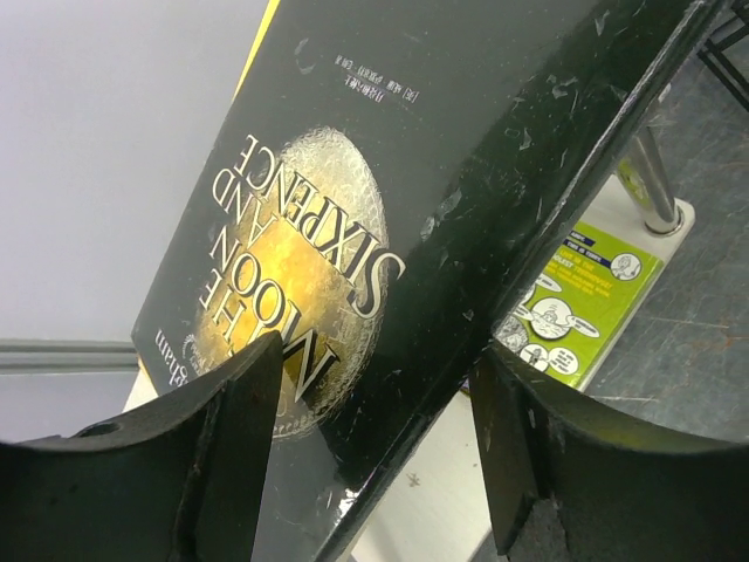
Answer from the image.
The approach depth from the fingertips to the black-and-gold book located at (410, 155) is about 3 cm.
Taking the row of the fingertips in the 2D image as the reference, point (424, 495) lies below it.
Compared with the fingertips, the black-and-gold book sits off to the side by 1 cm to the right.
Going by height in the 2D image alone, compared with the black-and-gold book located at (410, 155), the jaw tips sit lower.
